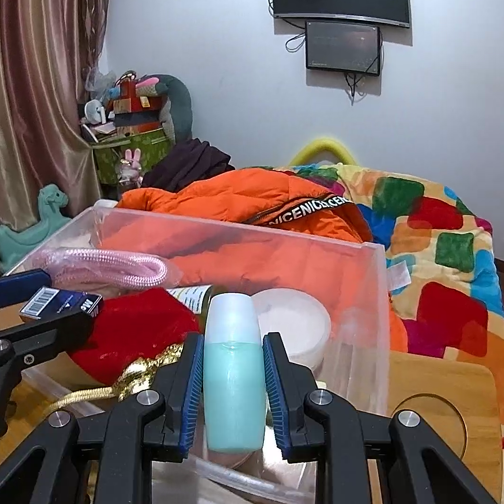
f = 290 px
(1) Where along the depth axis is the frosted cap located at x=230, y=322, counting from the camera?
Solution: 12.1 centimetres
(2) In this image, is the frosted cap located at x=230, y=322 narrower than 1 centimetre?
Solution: No
